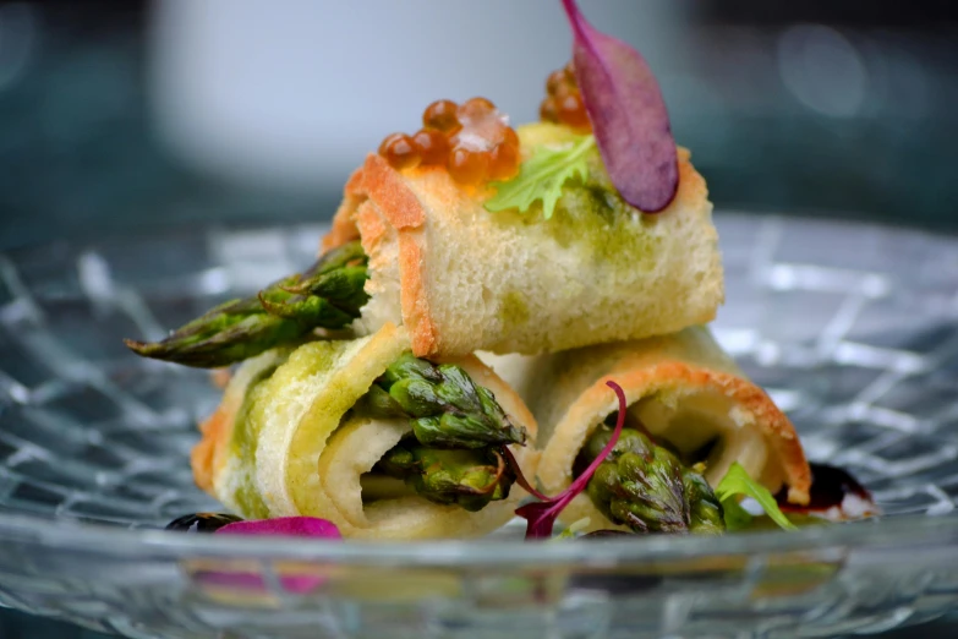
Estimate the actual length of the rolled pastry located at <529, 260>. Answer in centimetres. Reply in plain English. Looks like 7 centimeters.
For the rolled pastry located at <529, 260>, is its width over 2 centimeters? yep
